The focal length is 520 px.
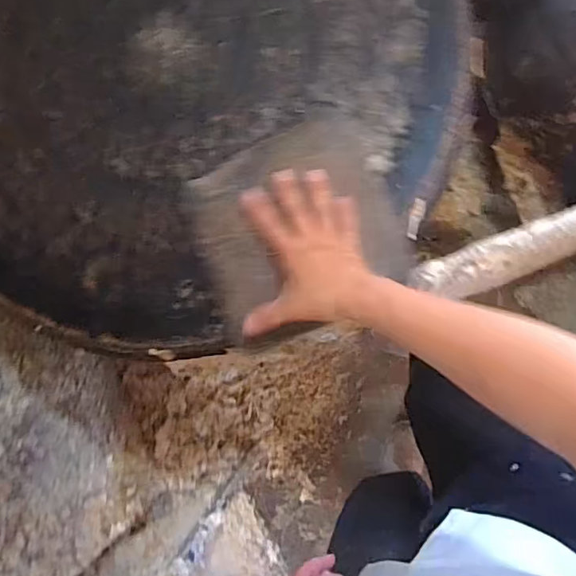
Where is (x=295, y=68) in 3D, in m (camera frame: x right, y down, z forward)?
(0.010, -0.234, 0.528)

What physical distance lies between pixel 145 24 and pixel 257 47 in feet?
0.413

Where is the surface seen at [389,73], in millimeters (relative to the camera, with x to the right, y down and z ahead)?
(105, -222, 508)

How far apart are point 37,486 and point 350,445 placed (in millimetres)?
672

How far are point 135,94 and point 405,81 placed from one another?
28.5 cm

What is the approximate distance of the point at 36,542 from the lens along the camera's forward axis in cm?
83.6

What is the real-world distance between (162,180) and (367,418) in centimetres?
88.9

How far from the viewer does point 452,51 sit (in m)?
0.510

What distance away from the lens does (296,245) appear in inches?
18.80

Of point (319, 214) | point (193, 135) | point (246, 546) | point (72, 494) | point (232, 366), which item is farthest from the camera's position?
point (232, 366)

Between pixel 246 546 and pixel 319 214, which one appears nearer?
pixel 319 214

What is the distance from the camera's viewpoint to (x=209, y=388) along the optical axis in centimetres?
121.5

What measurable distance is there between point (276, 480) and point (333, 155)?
3.145ft

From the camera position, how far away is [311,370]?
4.124 feet

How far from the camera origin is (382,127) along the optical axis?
0.504 meters

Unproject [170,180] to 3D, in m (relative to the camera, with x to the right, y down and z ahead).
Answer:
(-0.119, -0.115, 0.542)

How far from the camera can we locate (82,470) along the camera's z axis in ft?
3.231

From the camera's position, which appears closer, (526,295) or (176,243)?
(176,243)

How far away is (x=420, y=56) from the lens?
504 millimetres

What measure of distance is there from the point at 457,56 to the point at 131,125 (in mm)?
353

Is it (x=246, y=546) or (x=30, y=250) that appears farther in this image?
(x=246, y=546)

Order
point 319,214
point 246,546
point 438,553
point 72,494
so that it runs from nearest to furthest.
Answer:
point 438,553 → point 319,214 → point 72,494 → point 246,546

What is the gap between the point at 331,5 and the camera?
530 mm
